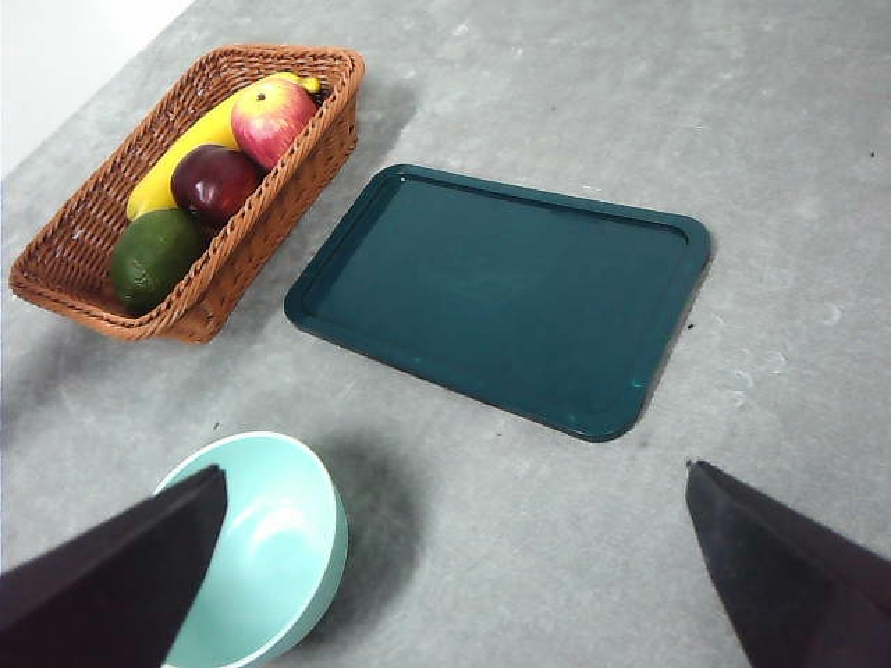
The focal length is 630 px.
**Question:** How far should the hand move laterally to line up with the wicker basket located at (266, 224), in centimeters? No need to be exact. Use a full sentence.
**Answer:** Laterally, the wicker basket located at (266, 224) lies away from the gripper tips by 14 centimeters to the left.

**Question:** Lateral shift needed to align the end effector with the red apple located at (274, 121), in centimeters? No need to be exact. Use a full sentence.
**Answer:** The TCP must translate sideways to align with the red apple located at (274, 121), by 14 centimeters to the left.

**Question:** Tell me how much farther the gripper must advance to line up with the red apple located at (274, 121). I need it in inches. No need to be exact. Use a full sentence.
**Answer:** The forward offset of the red apple located at (274, 121) from the gripper's fingertips along the approach axis is 16 inches.

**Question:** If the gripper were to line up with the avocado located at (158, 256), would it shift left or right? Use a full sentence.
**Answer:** In the photo, the avocado located at (158, 256) is found to the left of the gripper.

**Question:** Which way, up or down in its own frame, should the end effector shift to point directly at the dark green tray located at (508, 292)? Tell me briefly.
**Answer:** Move down.

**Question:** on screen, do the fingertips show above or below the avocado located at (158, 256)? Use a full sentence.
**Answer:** The fingertips appear below the avocado located at (158, 256) in the photo.

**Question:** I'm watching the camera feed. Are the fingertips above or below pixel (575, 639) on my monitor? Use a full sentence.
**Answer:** In the frame, the fingertips are above pixel (575, 639).

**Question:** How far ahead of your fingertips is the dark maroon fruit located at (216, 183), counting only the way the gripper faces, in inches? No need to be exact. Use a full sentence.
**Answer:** In the pointing direction, the distance still to close between the jaws and the dark maroon fruit located at (216, 183) is 15 inches.

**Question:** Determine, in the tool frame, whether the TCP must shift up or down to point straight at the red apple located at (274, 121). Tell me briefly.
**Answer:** The gripper should go up.

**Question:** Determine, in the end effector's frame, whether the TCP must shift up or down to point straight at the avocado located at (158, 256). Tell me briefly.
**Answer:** Move down.

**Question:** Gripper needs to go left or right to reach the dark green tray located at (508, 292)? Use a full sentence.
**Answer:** Relative to my fingers, the dark green tray located at (508, 292) is on my right.

